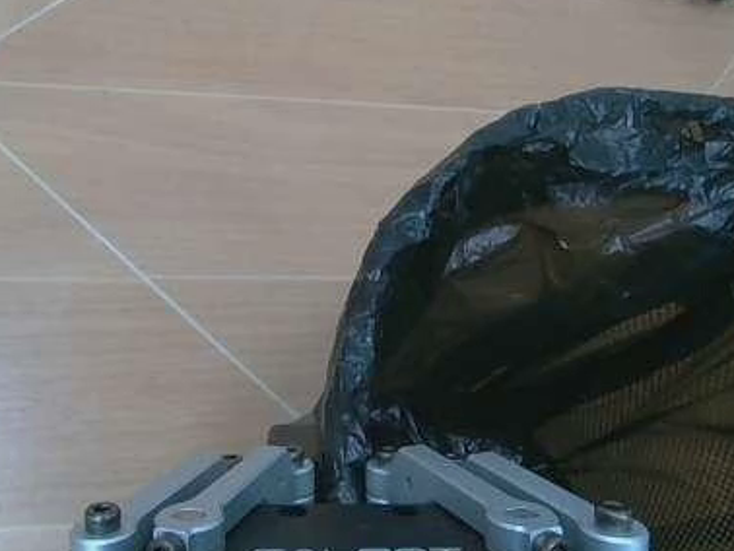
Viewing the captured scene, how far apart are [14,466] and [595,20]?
571 millimetres

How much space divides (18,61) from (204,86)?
12.6 cm

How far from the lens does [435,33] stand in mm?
611

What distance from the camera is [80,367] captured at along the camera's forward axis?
1.370 feet

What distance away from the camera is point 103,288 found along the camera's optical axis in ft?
1.444

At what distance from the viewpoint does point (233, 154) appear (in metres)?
0.506

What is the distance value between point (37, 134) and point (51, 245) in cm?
8.1

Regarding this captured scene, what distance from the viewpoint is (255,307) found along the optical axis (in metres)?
0.464

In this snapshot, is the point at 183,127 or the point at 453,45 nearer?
the point at 183,127

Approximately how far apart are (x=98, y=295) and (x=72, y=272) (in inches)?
0.83

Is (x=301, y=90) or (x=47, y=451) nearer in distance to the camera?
(x=47, y=451)

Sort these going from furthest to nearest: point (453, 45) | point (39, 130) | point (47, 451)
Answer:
point (453, 45) → point (39, 130) → point (47, 451)

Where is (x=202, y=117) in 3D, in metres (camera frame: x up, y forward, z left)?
(0.108, 0.512, 0.112)

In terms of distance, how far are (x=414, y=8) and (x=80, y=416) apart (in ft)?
1.343

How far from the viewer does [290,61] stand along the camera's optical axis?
1.823 feet

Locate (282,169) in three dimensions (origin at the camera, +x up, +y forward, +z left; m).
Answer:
(0.071, 0.512, 0.057)

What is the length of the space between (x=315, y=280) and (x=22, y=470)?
0.668 ft

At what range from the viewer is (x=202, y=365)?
17.26 inches

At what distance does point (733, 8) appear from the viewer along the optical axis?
0.713 m

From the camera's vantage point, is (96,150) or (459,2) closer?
(96,150)

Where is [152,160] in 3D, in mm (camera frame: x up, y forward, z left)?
(75, 487, 140)

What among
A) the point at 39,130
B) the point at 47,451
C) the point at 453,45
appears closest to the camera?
the point at 47,451

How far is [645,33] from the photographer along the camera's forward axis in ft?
2.215
